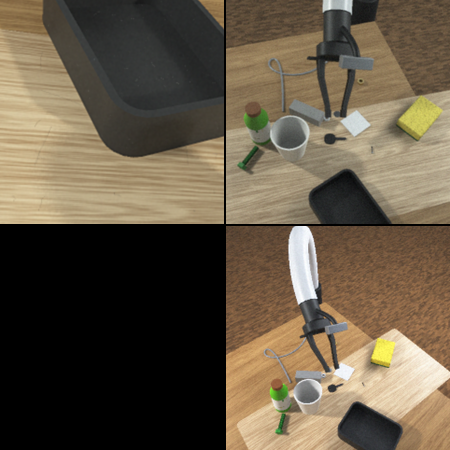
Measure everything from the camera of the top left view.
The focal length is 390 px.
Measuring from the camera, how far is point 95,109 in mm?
237

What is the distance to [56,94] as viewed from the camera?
25.8cm

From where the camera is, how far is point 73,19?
0.843 feet

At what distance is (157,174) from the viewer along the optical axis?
0.740 feet

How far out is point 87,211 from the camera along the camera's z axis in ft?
0.661

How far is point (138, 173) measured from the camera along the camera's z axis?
224 mm

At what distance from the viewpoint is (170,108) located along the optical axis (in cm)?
21.5

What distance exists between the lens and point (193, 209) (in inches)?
8.37
